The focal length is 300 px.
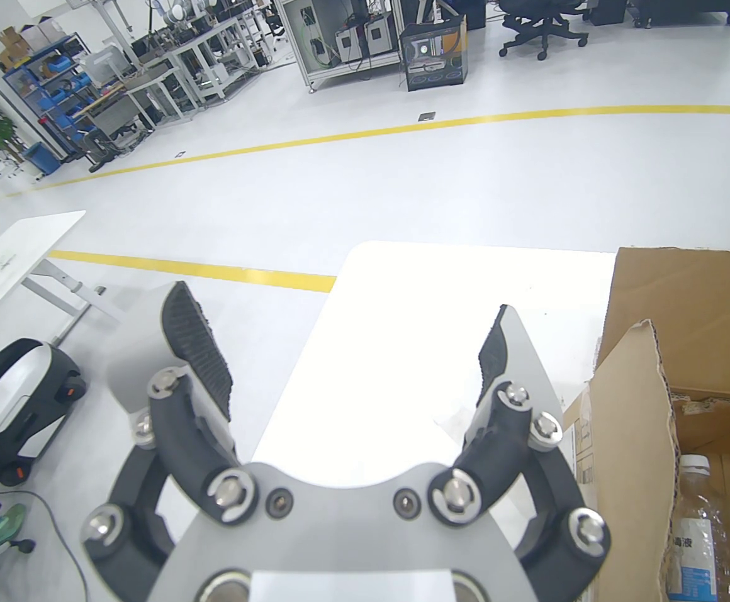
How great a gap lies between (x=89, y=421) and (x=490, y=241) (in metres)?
2.07

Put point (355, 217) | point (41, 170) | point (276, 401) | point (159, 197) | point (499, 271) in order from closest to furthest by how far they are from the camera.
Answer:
point (499, 271) → point (276, 401) → point (355, 217) → point (159, 197) → point (41, 170)

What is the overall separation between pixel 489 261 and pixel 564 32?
3015 mm

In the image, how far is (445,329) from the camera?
20.38 inches

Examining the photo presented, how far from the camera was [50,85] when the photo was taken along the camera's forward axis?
13.018ft

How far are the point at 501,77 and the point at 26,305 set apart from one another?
413.6cm

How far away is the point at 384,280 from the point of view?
608 mm

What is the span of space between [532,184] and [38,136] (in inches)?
285.34

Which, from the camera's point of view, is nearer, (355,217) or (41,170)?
(355,217)

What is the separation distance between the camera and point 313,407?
49.5 centimetres

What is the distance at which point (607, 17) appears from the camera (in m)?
2.37

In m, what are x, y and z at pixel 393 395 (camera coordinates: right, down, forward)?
(0.044, 0.148, 0.477)

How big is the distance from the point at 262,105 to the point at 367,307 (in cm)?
367.9

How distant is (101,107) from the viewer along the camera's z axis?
3.62 m

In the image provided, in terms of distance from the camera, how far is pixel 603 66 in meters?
2.01

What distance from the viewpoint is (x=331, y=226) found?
1.72m

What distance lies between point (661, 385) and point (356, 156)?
2196 mm

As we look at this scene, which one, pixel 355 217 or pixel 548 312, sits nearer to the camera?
pixel 548 312

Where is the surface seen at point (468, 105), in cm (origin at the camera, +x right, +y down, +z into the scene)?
(74.8, -140.8, 211.9)

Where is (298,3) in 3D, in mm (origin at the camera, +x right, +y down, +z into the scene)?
(-606, -2754, 2524)

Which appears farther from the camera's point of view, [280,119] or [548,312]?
[280,119]

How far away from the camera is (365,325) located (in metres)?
0.56

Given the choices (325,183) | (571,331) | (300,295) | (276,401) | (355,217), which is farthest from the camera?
(325,183)
